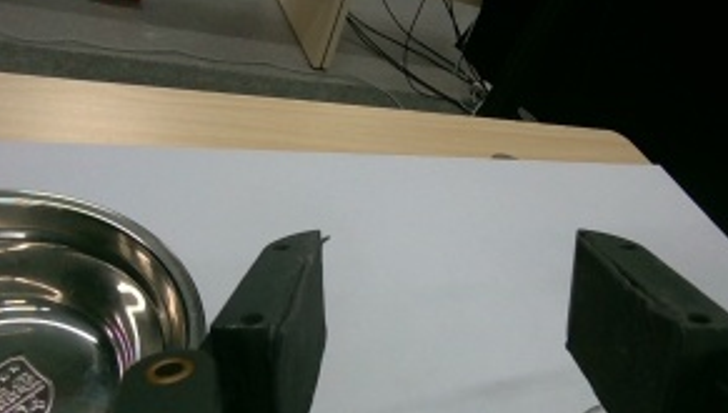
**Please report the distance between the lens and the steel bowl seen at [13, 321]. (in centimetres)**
around 23.4 centimetres

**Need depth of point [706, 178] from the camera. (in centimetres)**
around 123.7 centimetres

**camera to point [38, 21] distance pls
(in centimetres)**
around 156.1 centimetres

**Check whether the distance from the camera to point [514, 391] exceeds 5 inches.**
yes

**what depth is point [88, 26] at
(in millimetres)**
around 1622 millimetres

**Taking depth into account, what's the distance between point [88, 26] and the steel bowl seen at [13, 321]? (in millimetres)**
around 1624 millimetres

